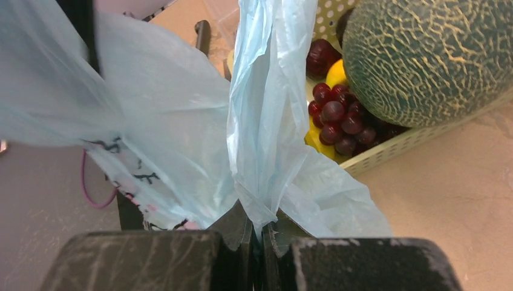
Using the melon as the anchor, which vertical direction in the image is the red fruit @ (351, 122)? Answer up or down.
down
Relative to the photo, should the basket @ (323, 30) be pushed down or up so it arrives at the red fruit @ (351, 122)?
down
which way should the red fruit @ (351, 122) move sideways to be horizontally centered in the image? one word please.
left
To place the basket @ (323, 30) at the melon, which direction across the image would it travel, left or right?
right
Assess: is the red fruit @ (351, 122) narrow enough for a finger spread of 42 mm? Write 1 for yes and 0 for no.
1
The red fruit @ (351, 122) stays put; to reach it, must the melon move farther from the camera or closer to it?
farther
would the melon travel farther from the camera or closer to it on its way to the basket @ (323, 30)?
farther
